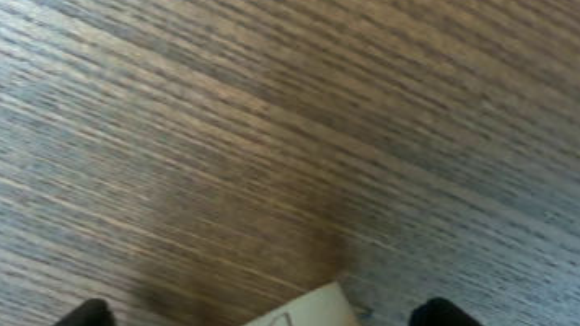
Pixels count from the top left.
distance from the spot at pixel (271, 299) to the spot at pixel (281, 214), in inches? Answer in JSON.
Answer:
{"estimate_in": 0.8}
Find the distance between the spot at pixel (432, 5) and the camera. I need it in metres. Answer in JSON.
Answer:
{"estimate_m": 0.110}
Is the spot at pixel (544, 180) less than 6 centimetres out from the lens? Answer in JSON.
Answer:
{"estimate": false}
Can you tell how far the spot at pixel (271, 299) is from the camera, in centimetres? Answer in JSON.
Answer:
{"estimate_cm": 11.8}
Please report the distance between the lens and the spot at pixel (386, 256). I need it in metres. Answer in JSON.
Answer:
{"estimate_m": 0.120}
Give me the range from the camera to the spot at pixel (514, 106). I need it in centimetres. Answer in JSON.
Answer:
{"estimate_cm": 11.7}
